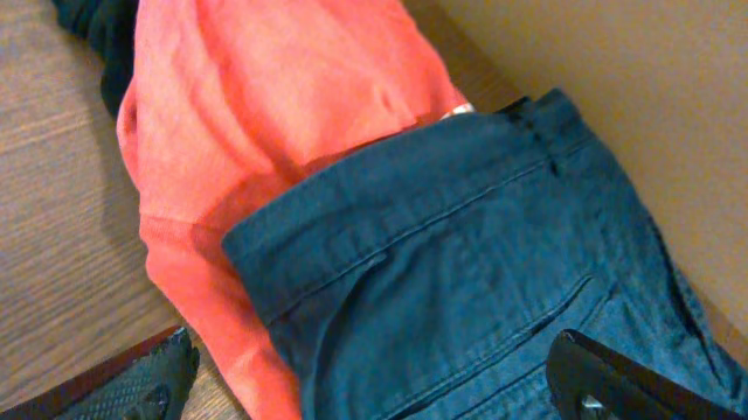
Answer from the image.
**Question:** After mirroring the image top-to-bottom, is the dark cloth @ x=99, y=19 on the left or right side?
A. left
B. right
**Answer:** A

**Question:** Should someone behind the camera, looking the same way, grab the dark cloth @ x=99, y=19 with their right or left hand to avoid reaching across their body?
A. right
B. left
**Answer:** B

